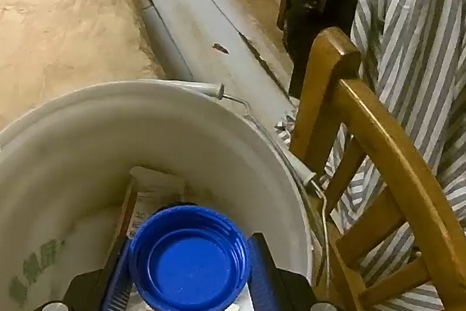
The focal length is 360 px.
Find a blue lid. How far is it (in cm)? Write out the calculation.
Position in the image: (191, 263)
Opposite edges: (146, 219), (231, 304)
Size in the image = √((231 - 146)² + (304 - 219)²) = 120 px
Actual size ≈ 3.9 cm
Depth = focal length × actual size / size in the image = 360 × 3.9 / 120 = 11.7 cm
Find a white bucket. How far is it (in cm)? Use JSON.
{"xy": [52, 164], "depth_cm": 28.8}
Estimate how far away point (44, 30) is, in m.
0.357
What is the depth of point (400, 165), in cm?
22.2
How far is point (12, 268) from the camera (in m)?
0.269
